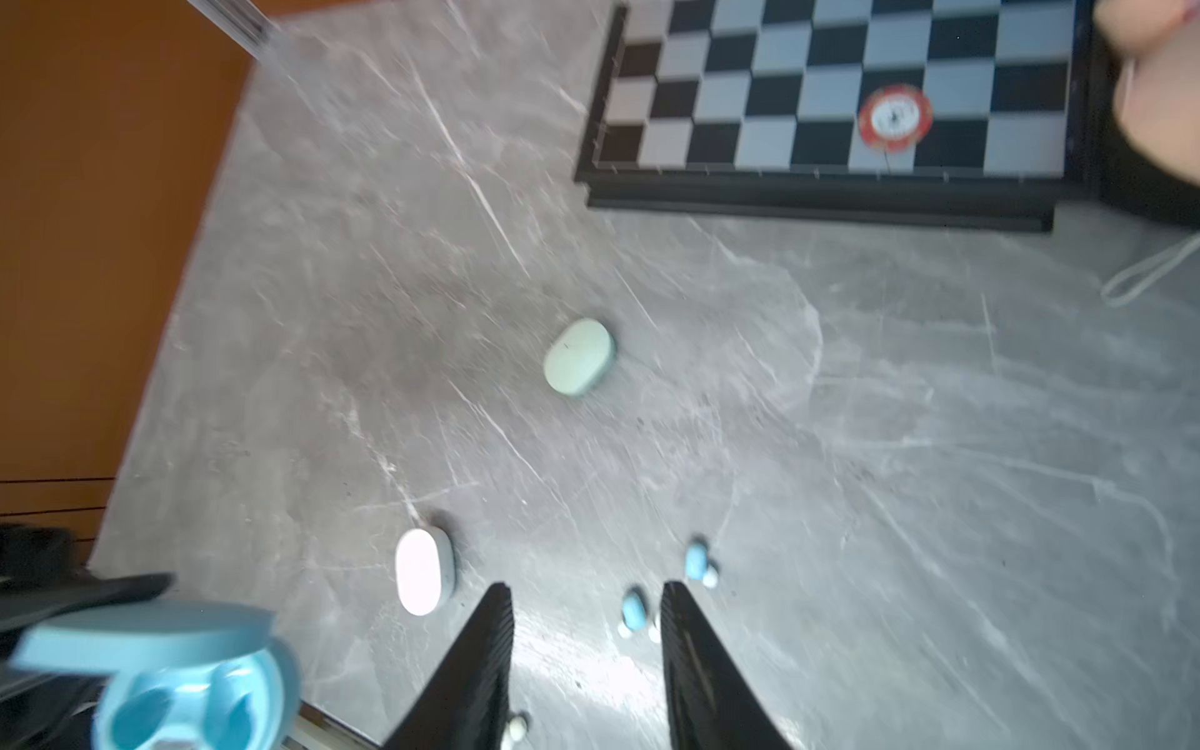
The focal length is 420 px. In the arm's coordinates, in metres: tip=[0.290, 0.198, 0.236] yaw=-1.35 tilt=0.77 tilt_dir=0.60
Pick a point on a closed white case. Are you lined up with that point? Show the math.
Closed white case: pixel (422, 570)
Spot straight below the gripper: (687, 510)
Gap right in the picture ≈ -0.202 m
Gap up in the picture ≈ -0.044 m
Picture right, in the arm's axes = (cos(yaw), sin(yaw)) = (cos(-1.35), sin(-1.35)) = (0.219, -0.976)
Picture up, in the arm's axes = (-sin(yaw), cos(yaw)) = (0.976, 0.219)
Move = gap right × picture right + gap up × picture up = -0.202 × (0.219, -0.976) + (-0.044) × (0.976, 0.219) = (-0.087, 0.188) m
New position = tip + move = (0.290, 0.198) + (-0.087, 0.188) = (0.203, 0.386) m
Length of the move = √((-0.087)² + 0.188²) = 0.207 m
Lined up (within 0.02 m)? 0.207 ≥ 0.02, so no
